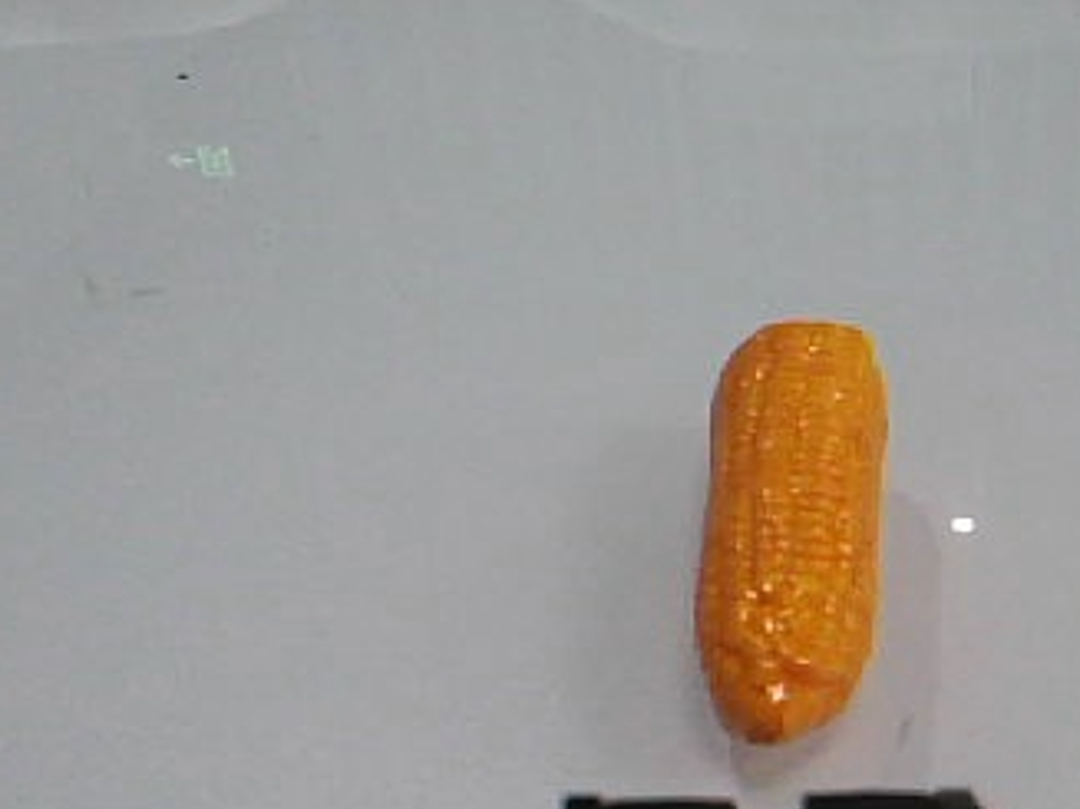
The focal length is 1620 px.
[request] How wide is the corn at column 791, row 572, for grasping purposes, in centimeters?
[reply] About 3.7 centimeters
[request] What's the camera's distance to the corn at column 791, row 572, in centimeters?
[reply] About 34.0 centimeters
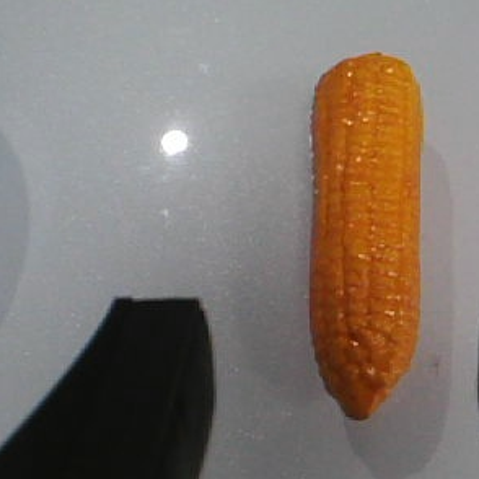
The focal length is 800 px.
[request] What's the camera's distance to the corn at column 367, row 121, in centimeters?
[reply] About 29.6 centimeters
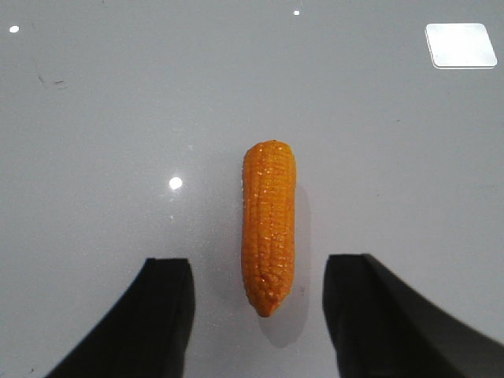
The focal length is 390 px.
[request] What's the camera's distance to the corn at column 268, row 161, in centimeters?
[reply] About 30.2 centimeters
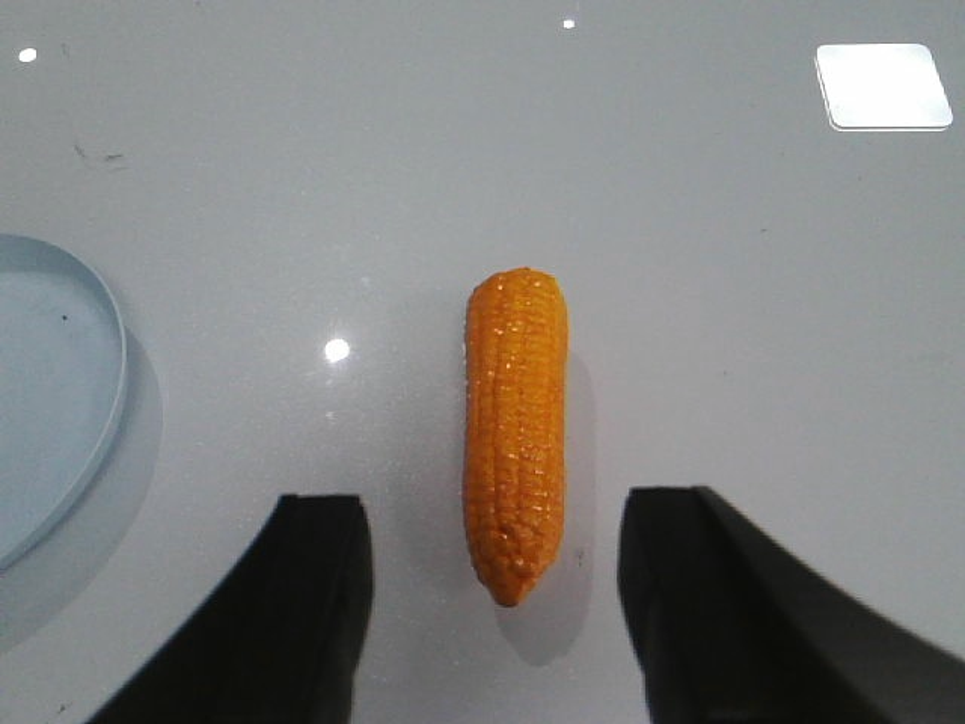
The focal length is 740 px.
[request] What's the camera's distance to the corn at column 514, row 486, in centimeters?
[reply] About 27.0 centimeters
